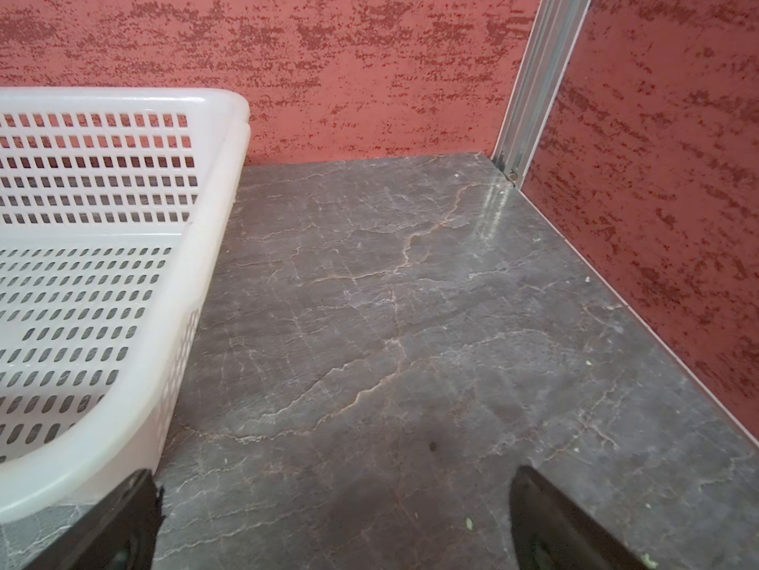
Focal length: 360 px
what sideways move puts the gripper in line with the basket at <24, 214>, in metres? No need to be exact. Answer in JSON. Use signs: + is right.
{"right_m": -0.25}
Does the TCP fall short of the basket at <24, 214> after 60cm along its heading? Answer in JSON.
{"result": false}
